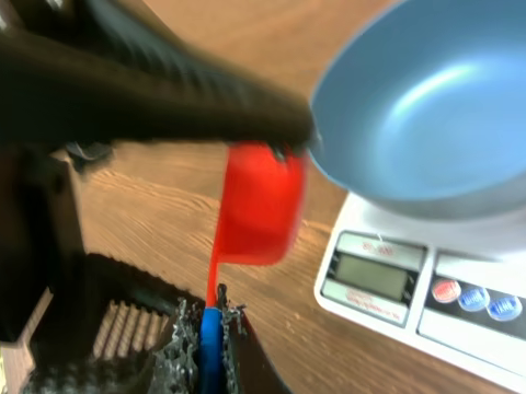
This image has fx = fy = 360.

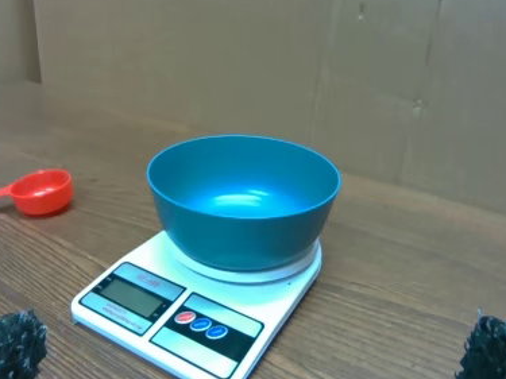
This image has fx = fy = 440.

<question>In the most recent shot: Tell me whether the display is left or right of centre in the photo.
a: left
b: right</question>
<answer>a</answer>
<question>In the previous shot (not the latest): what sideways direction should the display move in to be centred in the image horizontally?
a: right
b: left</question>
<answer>b</answer>
